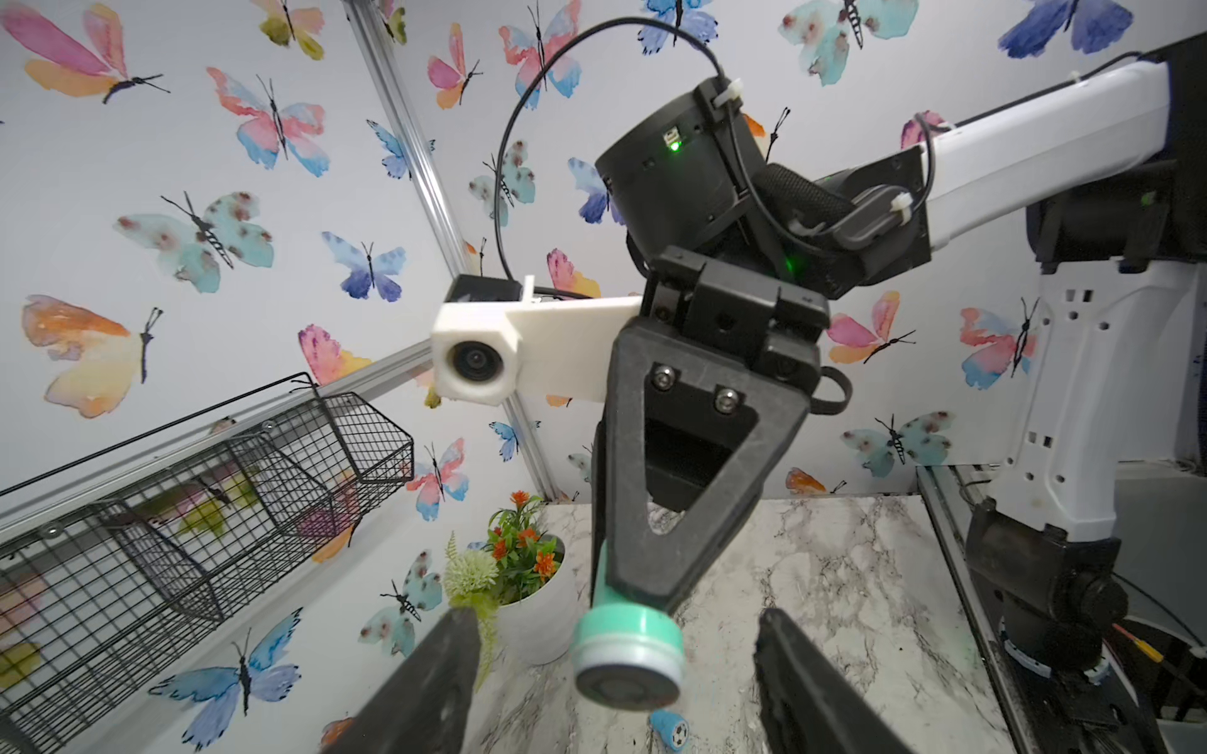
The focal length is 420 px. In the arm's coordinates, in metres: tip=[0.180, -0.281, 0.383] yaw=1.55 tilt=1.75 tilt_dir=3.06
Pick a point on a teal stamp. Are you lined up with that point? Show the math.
Teal stamp: pixel (627, 652)
Spot straight below the gripper: (609, 623)
Gap right in the picture ≈ 0.005 m
Gap up in the picture ≈ -0.015 m
Picture right, in the arm's axes = (cos(yaw), sin(yaw)) = (cos(1.55), sin(1.55)) = (0.021, 1.000)
Picture up, in the arm's axes = (-sin(yaw), cos(yaw)) = (-1.000, 0.021)
Move = gap right · picture right + gap up · picture up = 0.005 · (0.021, 1.000) + (-0.015) · (-1.000, 0.021) = (0.015, 0.005) m
Goal = tip + move = (0.180, -0.281) + (0.015, 0.005) = (0.195, -0.276) m
Length of the move = √(0.015² + 0.005²) = 0.016 m
Lined up (within 0.02 m)? 0.016 < 0.02, so yes
